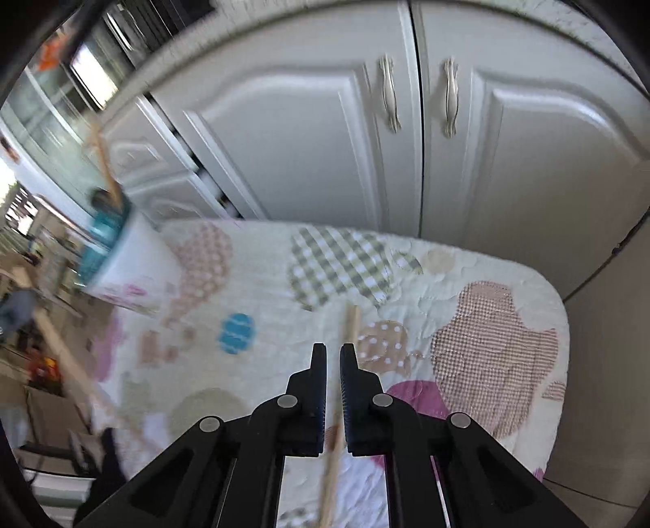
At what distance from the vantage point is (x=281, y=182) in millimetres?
444

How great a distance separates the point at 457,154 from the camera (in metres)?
0.272

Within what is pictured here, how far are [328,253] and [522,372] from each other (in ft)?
0.683

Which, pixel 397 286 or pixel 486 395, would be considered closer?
pixel 486 395

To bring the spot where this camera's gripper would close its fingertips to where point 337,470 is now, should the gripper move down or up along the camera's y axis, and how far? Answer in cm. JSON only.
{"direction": "down", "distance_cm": 10.4}

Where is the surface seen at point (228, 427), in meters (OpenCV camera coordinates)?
(-0.032, 0.044, 0.067)

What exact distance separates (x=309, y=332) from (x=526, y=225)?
40.0 centimetres

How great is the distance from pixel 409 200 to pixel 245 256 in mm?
286

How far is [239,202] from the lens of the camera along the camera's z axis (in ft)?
1.807

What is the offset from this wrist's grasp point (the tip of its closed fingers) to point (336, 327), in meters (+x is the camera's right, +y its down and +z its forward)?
(0.006, -0.004, 0.079)

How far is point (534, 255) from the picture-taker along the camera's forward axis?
1.225 ft

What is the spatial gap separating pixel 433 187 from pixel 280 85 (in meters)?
0.273

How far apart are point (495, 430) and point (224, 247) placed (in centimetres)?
33.3

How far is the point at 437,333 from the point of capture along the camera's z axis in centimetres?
18.4

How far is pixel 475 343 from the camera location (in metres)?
0.172

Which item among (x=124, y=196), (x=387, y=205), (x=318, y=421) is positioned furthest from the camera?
(x=387, y=205)

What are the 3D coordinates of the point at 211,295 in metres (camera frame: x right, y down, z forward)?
(-0.129, 0.007, 0.257)

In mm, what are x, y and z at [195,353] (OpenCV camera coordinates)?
(-139, 67, 231)

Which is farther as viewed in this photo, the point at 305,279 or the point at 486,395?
the point at 305,279

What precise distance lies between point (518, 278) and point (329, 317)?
0.589 feet

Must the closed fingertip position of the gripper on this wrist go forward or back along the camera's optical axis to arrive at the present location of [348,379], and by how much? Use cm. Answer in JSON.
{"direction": "back", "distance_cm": 3.8}

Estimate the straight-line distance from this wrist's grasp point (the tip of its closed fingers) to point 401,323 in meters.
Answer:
0.089

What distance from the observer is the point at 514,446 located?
12.4 cm

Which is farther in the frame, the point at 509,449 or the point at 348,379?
the point at 509,449

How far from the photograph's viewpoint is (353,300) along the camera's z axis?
21.4 centimetres

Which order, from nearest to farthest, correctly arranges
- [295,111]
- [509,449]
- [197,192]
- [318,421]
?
[318,421], [509,449], [295,111], [197,192]

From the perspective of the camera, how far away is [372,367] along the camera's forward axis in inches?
7.35
